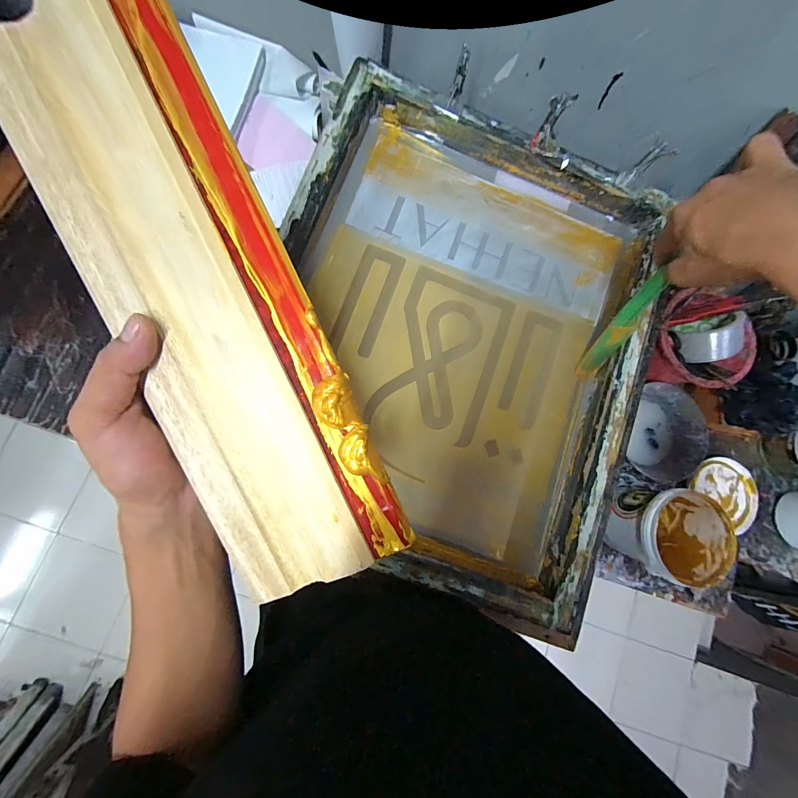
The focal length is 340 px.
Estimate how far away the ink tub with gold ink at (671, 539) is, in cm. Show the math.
Edge pixels: (604, 539), (737, 539)
Physical size ~ 20.4 cm
Size in the image = 737 - 604 = 133 px
Depth = focal length * physical size / size in the image = 340 * 20.4 / 133 = 52.2 cm
